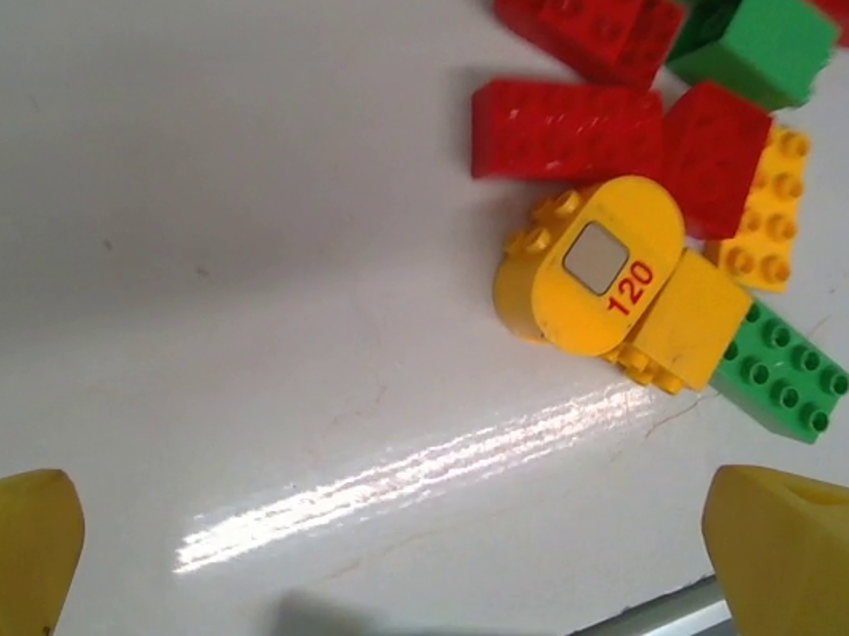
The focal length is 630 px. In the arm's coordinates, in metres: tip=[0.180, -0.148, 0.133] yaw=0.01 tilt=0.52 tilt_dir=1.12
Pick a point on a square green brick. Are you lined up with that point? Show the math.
Square green brick: pixel (755, 39)
Going straight down, the gripper lands at: (300, 376)
Offset right in the image ~ 0.151 m
Offset up in the image ~ 0.111 m
Image right, in the arm's axes = (cos(yaw), sin(yaw)) = (cos(0.01), sin(0.01)) = (1.000, 0.010)
Image up, in the arm's axes = (-sin(yaw), cos(yaw)) = (-0.010, 1.000)
Move = offset right * image right + offset up * image up = 0.151 * (1.000, 0.010) + 0.111 * (-0.010, 1.000) = (0.150, 0.113) m
New position = tip + move = (0.180, -0.148) + (0.150, 0.113) = (0.330, -0.035) m
Distance to move = sqrt(0.150**2 + 0.113**2) = 0.188 m
Lined up (within 0.02 m)? 0.188 >= 0.02, so no
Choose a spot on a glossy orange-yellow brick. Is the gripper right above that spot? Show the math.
Glossy orange-yellow brick: pixel (755, 255)
Going straight down, the gripper lands at: (300, 376)
Offset right in the image ~ 0.171 m
Offset up in the image ~ 0.039 m
Image right, in the arm's axes = (cos(yaw), sin(yaw)) = (cos(0.01), sin(0.01)) = (1.000, 0.010)
Image up, in the arm's axes = (-sin(yaw), cos(yaw)) = (-0.010, 1.000)
Move = offset right * image right + offset up * image up = 0.171 * (1.000, 0.010) + 0.039 * (-0.010, 1.000) = (0.171, 0.041) m
New position = tip + move = (0.180, -0.148) + (0.171, 0.041) = (0.351, -0.107) m
Distance to move = sqrt(0.171**2 + 0.041**2) = 0.176 m
Lined up (within 0.02 m)? 0.176 >= 0.02, so no
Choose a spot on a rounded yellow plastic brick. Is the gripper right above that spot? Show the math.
Rounded yellow plastic brick: pixel (598, 252)
Going straight down, the gripper lands at: (300, 376)
Offset right in the image ~ 0.090 m
Offset up in the image ~ 0.040 m
Image right, in the arm's axes = (cos(yaw), sin(yaw)) = (cos(0.01), sin(0.01)) = (1.000, 0.010)
Image up, in the arm's axes = (-sin(yaw), cos(yaw)) = (-0.010, 1.000)
Move = offset right * image right + offset up * image up = 0.090 * (1.000, 0.010) + 0.040 * (-0.010, 1.000) = (0.090, 0.041) m
New position = tip + move = (0.180, -0.148) + (0.090, 0.041) = (0.270, -0.107) m
Distance to move = sqrt(0.090**2 + 0.041**2) = 0.099 m
Lined up (within 0.02 m)? 0.099 >= 0.02, so no
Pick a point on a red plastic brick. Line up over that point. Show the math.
Red plastic brick: pixel (537, 130)
Going straight down, the gripper lands at: (300, 376)
Offset right in the image ~ 0.076 m
Offset up in the image ~ 0.080 m
Image right, in the arm's axes = (cos(yaw), sin(yaw)) = (cos(0.01), sin(0.01)) = (1.000, 0.010)
Image up, in the arm's axes = (-sin(yaw), cos(yaw)) = (-0.010, 1.000)
Move = offset right * image right + offset up * image up = 0.076 * (1.000, 0.010) + 0.080 * (-0.010, 1.000) = (0.075, 0.081) m
New position = tip + move = (0.180, -0.148) + (0.075, 0.081) = (0.255, -0.067) m
Distance to move = sqrt(0.075**2 + 0.081**2) = 0.110 m
Already lined up (within 0.02 m)? 0.110 >= 0.02, so no
